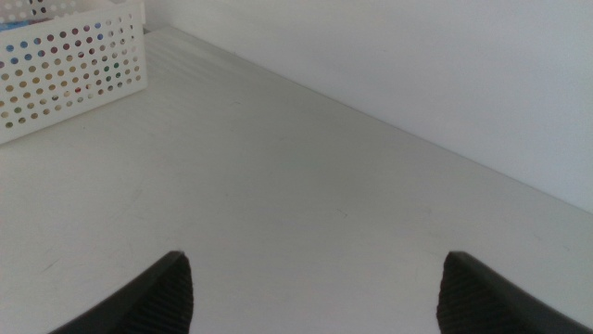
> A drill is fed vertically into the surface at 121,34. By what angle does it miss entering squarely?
84°
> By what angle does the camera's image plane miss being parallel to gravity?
41°
